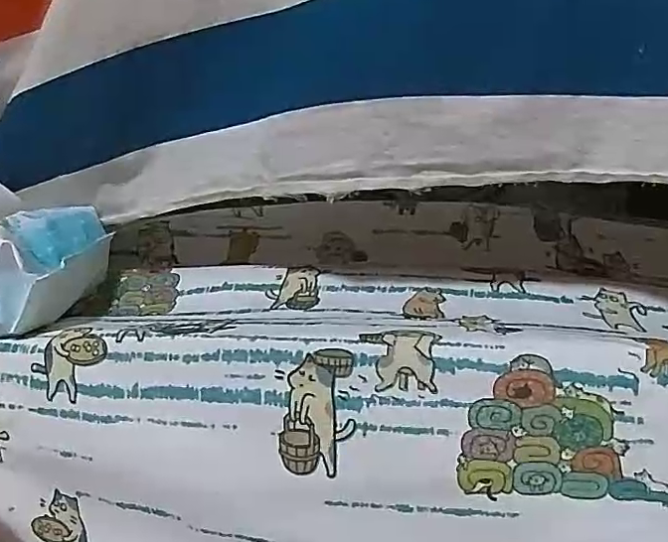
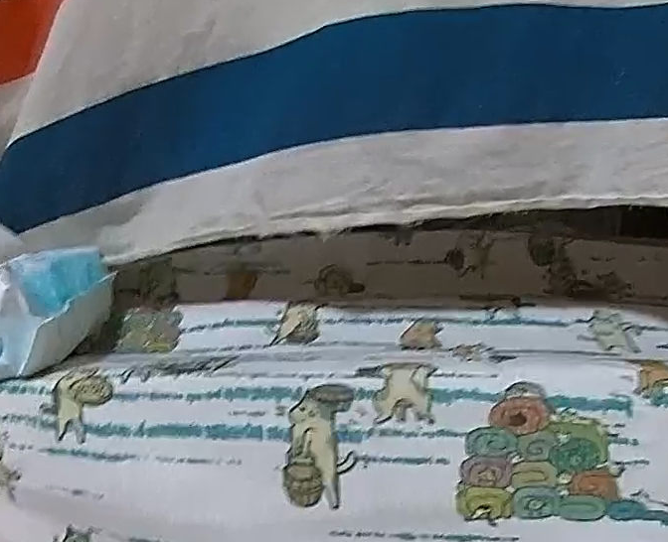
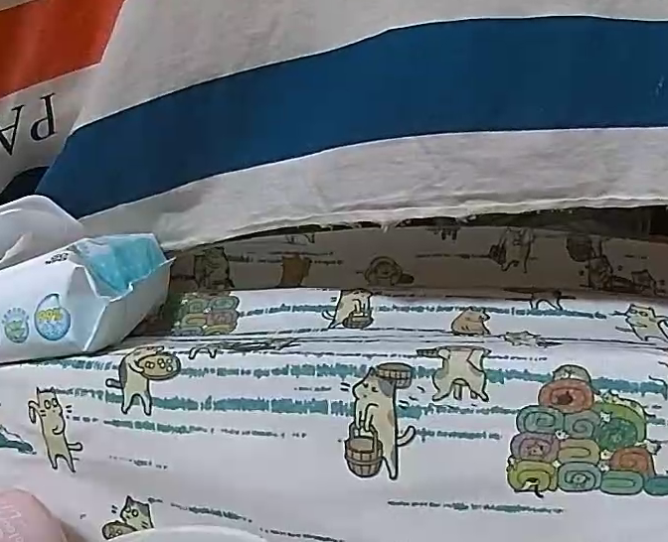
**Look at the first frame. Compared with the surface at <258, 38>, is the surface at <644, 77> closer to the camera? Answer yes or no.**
yes

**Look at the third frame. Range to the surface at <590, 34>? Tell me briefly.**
Looking through the camera, the surface at <590, 34> is about 29.6 cm away.

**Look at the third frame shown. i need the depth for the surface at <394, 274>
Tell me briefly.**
From the lens, the surface at <394, 274> is about 44.5 cm away.

